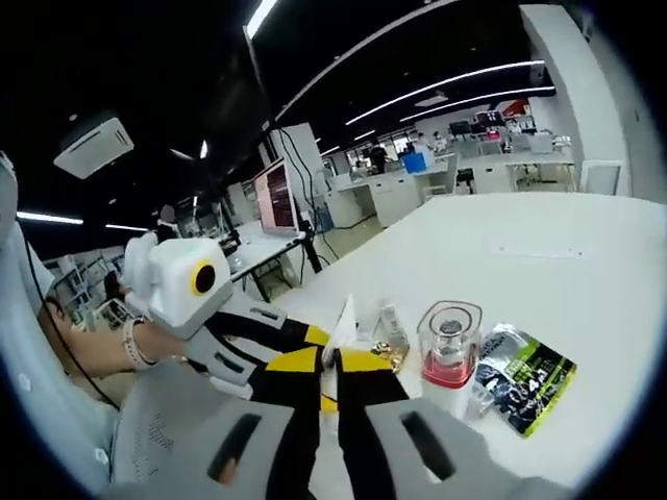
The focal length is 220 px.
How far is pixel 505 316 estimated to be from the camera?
253mm

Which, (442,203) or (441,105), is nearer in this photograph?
(442,203)

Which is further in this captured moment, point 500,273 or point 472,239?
point 472,239

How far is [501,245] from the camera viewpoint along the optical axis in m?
0.429

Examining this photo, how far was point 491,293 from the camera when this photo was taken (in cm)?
31.5

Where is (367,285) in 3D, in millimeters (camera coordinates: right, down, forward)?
(85, 85, 512)

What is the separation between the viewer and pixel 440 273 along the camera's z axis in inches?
17.47

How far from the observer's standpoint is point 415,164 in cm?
257.7

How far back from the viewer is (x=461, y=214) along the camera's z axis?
28.39 inches

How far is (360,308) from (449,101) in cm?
598.4

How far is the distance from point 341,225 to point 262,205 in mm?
3122

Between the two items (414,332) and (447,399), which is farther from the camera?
(414,332)

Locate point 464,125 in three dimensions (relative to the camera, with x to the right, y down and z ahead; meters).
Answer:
(2.926, -2.748, 3.602)

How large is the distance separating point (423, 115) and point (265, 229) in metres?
5.666

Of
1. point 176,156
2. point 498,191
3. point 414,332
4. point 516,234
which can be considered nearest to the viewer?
point 414,332

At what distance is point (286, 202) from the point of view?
0.651 metres

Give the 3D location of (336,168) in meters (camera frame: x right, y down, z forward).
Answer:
(0.115, -2.031, 5.181)

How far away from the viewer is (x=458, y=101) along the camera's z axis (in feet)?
12.450

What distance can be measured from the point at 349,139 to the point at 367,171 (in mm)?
1415

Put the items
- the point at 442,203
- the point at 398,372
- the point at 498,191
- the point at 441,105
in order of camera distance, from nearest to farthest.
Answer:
1. the point at 398,372
2. the point at 442,203
3. the point at 498,191
4. the point at 441,105

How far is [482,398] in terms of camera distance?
14.8 centimetres

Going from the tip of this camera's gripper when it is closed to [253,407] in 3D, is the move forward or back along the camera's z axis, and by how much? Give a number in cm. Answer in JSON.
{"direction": "back", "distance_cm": 7.6}

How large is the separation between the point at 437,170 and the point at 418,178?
27.5 cm

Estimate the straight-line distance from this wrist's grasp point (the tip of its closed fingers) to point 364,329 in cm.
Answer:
26.4

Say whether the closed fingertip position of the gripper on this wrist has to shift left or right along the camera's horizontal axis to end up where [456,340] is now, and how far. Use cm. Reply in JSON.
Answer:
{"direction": "right", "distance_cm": 6.5}

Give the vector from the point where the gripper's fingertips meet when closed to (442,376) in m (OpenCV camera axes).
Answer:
(0.063, 0.029, -0.012)

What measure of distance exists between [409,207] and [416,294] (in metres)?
2.470
